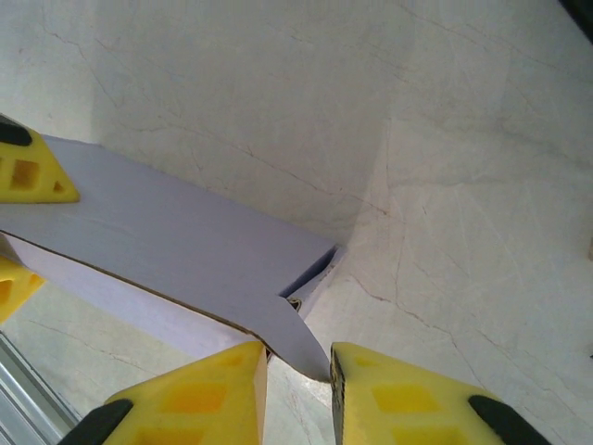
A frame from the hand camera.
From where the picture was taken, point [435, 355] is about 8.8 inches away.
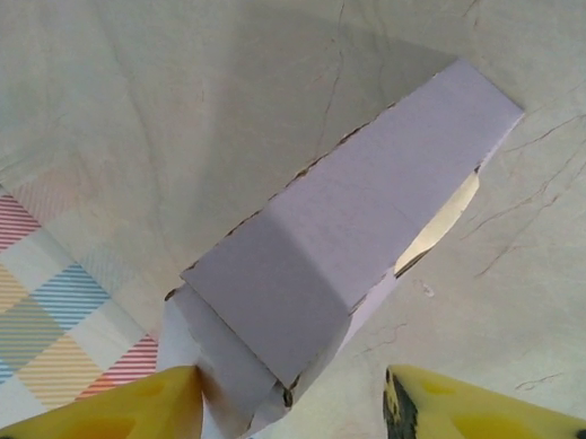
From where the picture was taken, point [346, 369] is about 13.6 inches away.
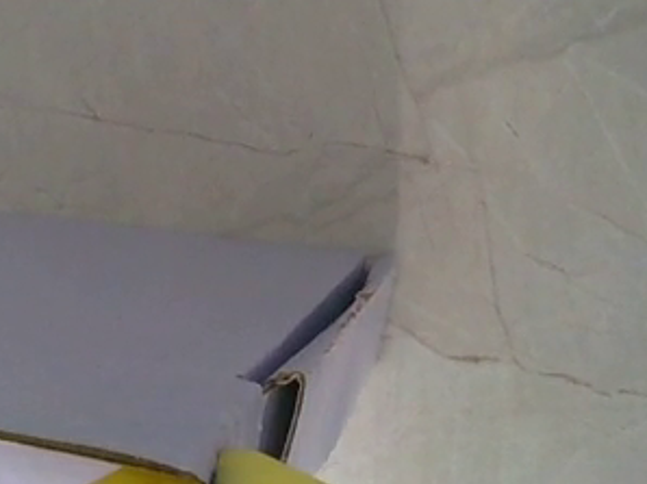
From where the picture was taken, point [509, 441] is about 9.3 inches away.
